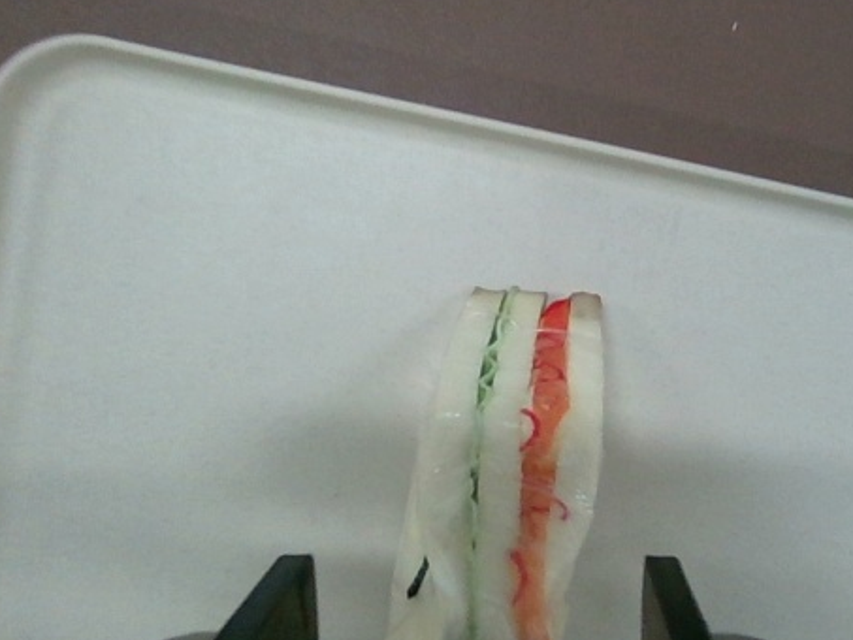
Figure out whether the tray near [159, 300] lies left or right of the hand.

left

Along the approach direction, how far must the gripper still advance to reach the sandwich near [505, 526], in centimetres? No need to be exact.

3 centimetres

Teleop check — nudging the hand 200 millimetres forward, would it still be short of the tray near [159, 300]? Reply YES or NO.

NO

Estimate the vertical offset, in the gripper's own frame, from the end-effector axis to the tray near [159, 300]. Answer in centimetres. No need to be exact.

up by 5 centimetres

